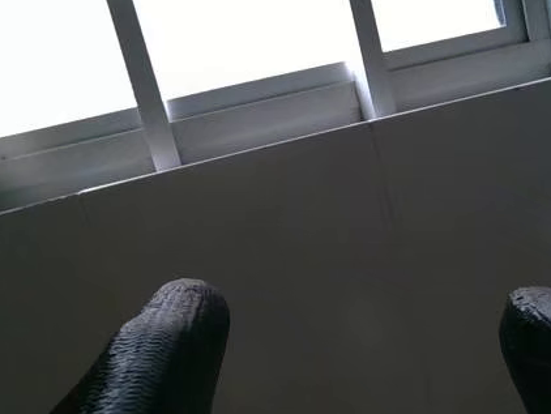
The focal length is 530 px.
Looking at this photo, what's the depth of pixel (x=125, y=376)? Reply in plain English. That's 6.7 centimetres.
Verify: pixel (x=230, y=103) has smaller depth from the camera than pixel (x=310, y=144). No
Is pixel (x=75, y=221) nearer to the point the photo was taken from than pixel (x=297, y=116)? Yes
Tell me the distance from the camera to pixel (x=93, y=129). Reply in plain English. Roughly 41.1 centimetres from the viewpoint.
What is the depth value of pixel (x=398, y=308)? Reply in plain English. Approximately 36.1 centimetres.
distance from pixel (x=297, y=116) to pixel (x=75, y=221)? Reply in plain English. 18.8 centimetres
